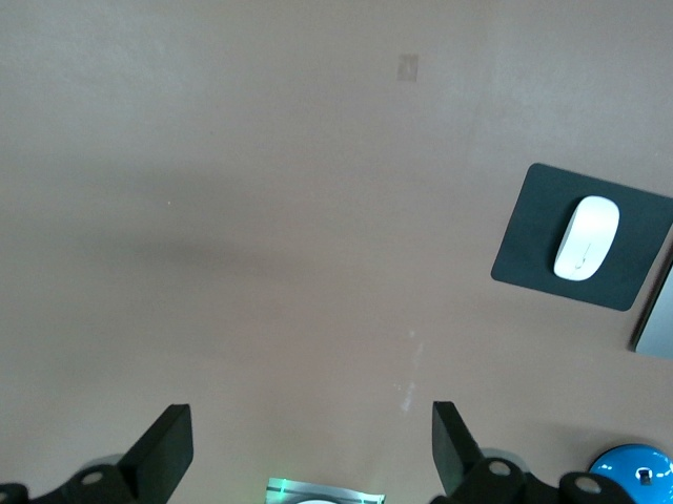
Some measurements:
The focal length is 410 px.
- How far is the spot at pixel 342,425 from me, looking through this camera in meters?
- 0.63 metres
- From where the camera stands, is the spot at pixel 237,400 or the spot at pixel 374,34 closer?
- the spot at pixel 374,34
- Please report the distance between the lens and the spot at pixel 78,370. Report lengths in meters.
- 0.61 metres
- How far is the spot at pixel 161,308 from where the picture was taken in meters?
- 0.58 metres
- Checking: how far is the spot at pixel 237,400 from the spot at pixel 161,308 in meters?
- 0.18 metres
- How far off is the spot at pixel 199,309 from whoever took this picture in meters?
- 0.58 metres
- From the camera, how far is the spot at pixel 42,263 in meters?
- 0.56 metres
